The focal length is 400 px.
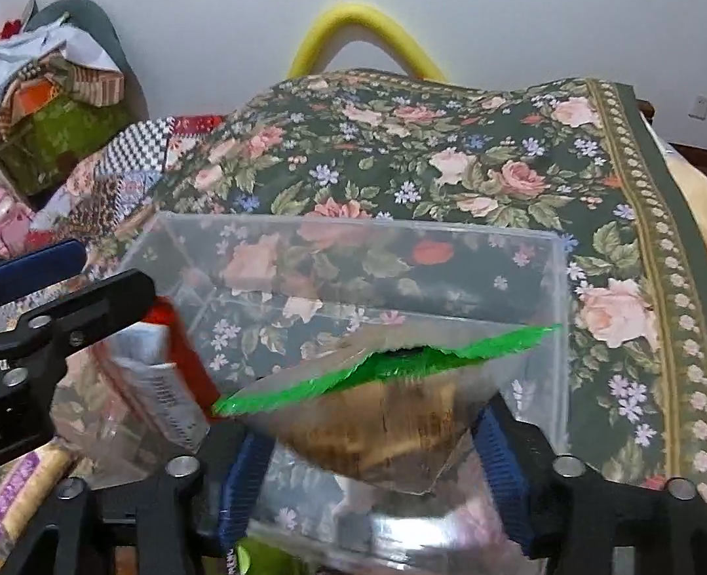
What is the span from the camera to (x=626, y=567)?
0.12 meters

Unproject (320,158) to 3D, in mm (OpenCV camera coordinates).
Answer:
(-30, -115, 351)

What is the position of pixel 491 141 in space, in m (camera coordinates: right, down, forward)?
(0.142, -0.151, 0.384)

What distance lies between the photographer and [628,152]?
32.1 cm

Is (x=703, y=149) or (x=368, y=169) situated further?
(x=703, y=149)

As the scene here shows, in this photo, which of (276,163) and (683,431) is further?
(276,163)

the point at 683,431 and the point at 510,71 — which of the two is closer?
the point at 683,431

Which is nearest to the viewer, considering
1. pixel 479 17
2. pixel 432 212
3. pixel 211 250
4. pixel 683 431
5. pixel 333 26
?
pixel 683 431

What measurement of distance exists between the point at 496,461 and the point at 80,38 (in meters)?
1.62

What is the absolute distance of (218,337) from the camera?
10.76 inches

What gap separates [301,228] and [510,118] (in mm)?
310

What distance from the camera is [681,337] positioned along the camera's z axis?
7.38 inches

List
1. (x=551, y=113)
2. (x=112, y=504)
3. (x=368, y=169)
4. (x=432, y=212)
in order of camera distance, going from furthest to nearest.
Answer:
(x=551, y=113) > (x=368, y=169) > (x=432, y=212) > (x=112, y=504)

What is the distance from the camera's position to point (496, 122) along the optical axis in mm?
402

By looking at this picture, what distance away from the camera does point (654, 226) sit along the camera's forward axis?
0.25 meters

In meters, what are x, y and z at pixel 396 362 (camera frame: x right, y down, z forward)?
(0.009, 0.016, 0.086)

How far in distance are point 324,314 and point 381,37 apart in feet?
3.84

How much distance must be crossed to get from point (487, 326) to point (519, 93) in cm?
39.1

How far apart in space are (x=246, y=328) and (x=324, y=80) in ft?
1.49

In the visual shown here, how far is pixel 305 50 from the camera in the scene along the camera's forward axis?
45.68 inches

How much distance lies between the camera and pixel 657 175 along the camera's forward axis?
29.0 cm

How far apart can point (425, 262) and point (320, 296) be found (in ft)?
0.28

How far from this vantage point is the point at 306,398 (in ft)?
0.28
